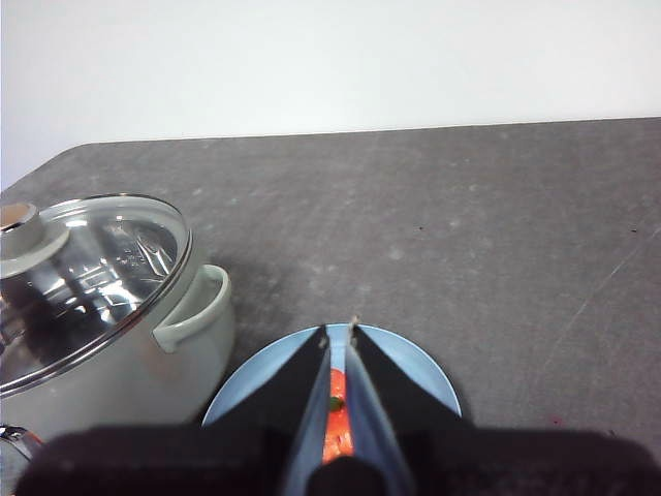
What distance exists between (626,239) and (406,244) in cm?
22.7

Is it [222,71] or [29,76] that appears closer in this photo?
[222,71]

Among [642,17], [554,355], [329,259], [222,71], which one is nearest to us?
[554,355]

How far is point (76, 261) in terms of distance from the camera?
45.0cm

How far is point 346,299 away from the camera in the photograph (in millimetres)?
486

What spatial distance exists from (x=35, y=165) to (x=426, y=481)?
1222 millimetres

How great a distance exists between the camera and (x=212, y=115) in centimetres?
87.5

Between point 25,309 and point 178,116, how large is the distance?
21.90 inches

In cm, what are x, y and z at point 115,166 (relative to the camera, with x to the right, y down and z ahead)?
(-41.3, -14.7, 86.3)

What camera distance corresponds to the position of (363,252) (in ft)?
1.782

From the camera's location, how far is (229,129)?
88.4 cm

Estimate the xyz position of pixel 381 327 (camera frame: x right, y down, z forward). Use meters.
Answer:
(0.041, 0.077, 0.448)

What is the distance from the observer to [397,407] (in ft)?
0.277

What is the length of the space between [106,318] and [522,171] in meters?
0.530

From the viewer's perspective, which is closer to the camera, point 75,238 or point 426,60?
point 75,238

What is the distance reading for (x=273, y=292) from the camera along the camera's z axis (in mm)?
511

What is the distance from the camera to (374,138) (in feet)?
2.559

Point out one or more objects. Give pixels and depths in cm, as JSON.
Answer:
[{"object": "plate", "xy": [423, 373], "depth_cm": 38.2}, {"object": "pumpkin", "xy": [338, 419], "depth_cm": 32.2}]
